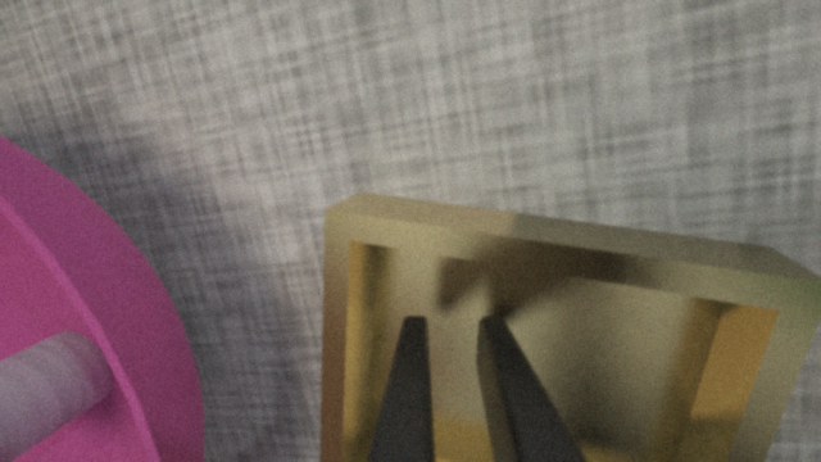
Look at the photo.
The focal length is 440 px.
### what's the forward distance to the tray at (571,330) from the fingertips along the tool axis
Approx. 7 mm.

### How far are the tips of the gripper jaws from the cylinder at (48,389)?
Approx. 142 mm.

### Determine whether the tray at (571,330) is positioned to the right of the gripper in the frame.
Yes.

### So if I just push forward from here, do I pass within 50 mm of the point at (190,306)?
No.

### Tool tip moves 40 mm along its heading. Still short of the point at (17,333) afterwards?
Yes.

### Question for the scene: gripper goes 20 mm ahead in its facing direction — is the point at (190,306) still beyond it?
Yes.

### the point at (21,295) less than 300 mm from the end effector fingertips
Yes.

